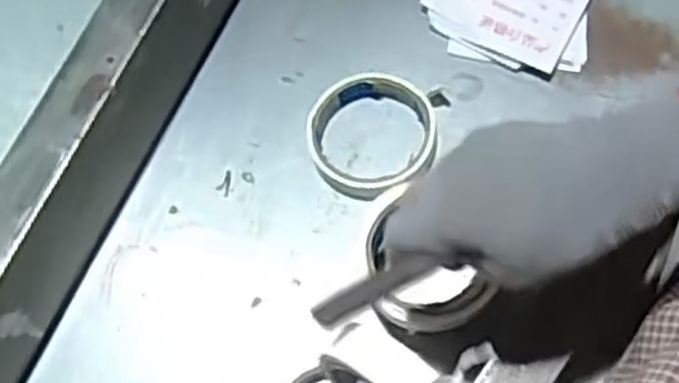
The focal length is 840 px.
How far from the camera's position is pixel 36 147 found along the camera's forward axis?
0.553 meters

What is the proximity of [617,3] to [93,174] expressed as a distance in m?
0.387

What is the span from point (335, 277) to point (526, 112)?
0.594 feet

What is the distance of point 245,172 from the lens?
0.615 m

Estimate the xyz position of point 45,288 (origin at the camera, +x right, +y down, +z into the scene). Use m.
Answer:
(-0.182, 0.062, 0.563)

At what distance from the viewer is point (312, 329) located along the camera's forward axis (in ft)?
1.861

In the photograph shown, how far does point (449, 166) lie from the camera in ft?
1.263

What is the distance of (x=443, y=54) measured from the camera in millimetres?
626

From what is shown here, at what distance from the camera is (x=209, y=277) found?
0.588 metres

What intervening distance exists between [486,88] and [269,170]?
167 millimetres

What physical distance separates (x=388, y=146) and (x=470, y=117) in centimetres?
6.4

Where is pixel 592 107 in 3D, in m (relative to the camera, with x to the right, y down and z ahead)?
(0.182, -0.061, 0.595)

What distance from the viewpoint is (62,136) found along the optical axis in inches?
21.83

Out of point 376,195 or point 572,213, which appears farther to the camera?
point 376,195

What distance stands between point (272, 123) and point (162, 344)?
173 millimetres

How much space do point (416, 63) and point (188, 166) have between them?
0.179m

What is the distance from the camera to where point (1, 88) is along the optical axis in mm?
663

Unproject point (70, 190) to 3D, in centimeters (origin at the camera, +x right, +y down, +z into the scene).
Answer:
(-16.5, 0.1, 55.9)

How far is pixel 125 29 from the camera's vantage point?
573 millimetres
